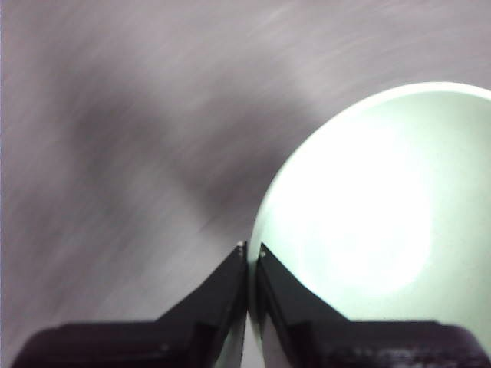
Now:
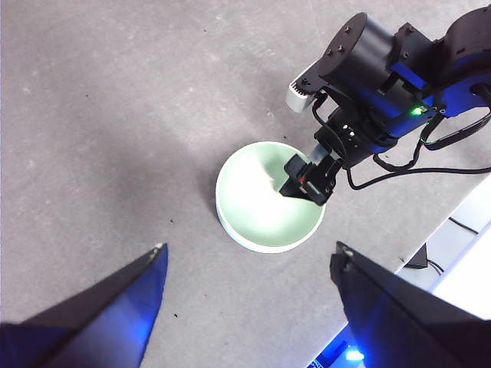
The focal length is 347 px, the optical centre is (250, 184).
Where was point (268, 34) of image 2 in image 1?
out of view
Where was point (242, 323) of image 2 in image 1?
out of view
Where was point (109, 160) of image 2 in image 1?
[127, 95]
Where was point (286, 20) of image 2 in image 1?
out of view
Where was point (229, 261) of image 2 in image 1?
hidden
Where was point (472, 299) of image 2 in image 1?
out of view
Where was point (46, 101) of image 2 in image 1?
out of view
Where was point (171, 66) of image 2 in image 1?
out of view
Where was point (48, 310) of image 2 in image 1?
on the gripper
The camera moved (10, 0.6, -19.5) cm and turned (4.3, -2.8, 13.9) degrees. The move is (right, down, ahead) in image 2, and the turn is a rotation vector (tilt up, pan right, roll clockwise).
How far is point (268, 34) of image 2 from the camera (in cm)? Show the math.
In image 1: out of view, so can't triangulate
Depth ~ 62.5 cm
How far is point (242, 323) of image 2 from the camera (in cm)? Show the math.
In image 1: out of view, so can't triangulate
Depth ~ 44.5 cm
